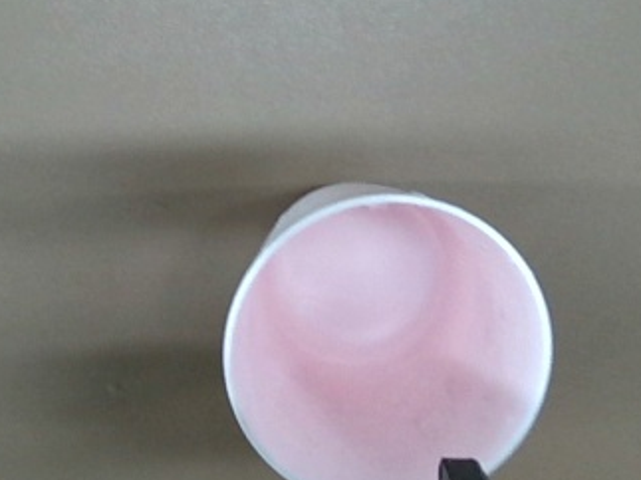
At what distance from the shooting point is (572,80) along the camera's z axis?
0.820 feet

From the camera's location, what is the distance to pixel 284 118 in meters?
0.245

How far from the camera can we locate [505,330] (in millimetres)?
207

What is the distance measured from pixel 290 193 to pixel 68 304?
8.3cm

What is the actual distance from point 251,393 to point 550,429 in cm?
13.1

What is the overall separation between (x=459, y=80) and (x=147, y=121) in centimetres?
10.1

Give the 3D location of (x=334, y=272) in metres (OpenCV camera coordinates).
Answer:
(0.004, 0.010, 0.249)

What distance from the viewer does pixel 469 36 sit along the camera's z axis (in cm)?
24.4

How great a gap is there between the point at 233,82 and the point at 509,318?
4.32 inches

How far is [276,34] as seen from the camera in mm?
239

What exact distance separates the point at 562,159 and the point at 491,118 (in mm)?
28

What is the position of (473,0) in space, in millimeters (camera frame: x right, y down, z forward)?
(48, -76, 242)

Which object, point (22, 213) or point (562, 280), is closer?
point (22, 213)

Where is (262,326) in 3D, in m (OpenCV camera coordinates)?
(-0.017, 0.024, 0.219)

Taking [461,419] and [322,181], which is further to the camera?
[322,181]

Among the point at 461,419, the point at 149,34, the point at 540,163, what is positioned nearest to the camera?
the point at 461,419

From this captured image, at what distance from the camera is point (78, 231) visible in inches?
9.73

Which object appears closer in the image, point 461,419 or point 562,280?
point 461,419

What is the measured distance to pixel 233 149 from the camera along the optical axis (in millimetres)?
246

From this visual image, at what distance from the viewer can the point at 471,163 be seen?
25.3 cm

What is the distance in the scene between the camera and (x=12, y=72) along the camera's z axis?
0.234 m

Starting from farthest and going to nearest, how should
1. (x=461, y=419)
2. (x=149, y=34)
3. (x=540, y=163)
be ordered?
(x=540, y=163)
(x=149, y=34)
(x=461, y=419)
